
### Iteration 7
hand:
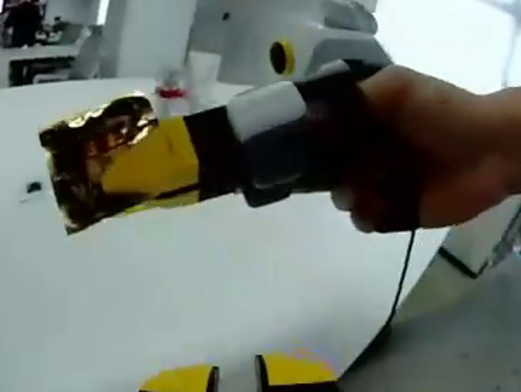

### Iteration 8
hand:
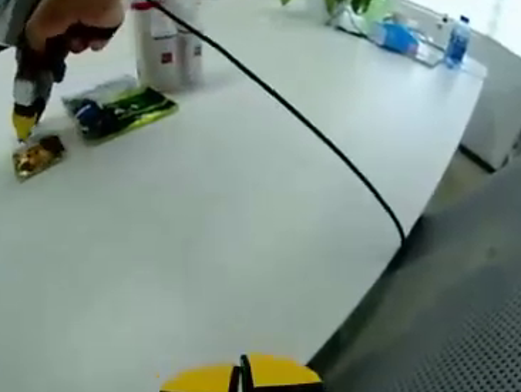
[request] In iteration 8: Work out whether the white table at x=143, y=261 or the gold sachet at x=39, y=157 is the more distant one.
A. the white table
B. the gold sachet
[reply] B
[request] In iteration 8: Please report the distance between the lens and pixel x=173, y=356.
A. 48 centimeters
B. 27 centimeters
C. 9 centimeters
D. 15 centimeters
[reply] D
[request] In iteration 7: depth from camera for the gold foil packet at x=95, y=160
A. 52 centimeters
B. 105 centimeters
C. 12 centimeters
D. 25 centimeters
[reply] C
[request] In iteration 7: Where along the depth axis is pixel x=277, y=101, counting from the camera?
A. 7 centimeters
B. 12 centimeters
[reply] B
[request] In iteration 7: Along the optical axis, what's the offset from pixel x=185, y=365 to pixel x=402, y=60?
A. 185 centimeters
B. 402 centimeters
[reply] A
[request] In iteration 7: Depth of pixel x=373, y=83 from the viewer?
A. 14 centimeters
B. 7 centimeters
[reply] A
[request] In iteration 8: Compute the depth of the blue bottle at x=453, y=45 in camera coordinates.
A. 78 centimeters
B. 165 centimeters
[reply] A
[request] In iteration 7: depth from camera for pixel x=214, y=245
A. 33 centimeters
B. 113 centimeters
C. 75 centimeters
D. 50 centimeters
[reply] A
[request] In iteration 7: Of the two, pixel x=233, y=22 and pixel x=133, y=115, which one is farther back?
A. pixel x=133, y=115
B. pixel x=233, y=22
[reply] B
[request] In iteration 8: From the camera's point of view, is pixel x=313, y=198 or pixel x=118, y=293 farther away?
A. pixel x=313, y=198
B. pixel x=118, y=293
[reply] A
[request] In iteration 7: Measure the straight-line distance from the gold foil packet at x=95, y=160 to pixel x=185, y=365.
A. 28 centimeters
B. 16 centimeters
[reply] B
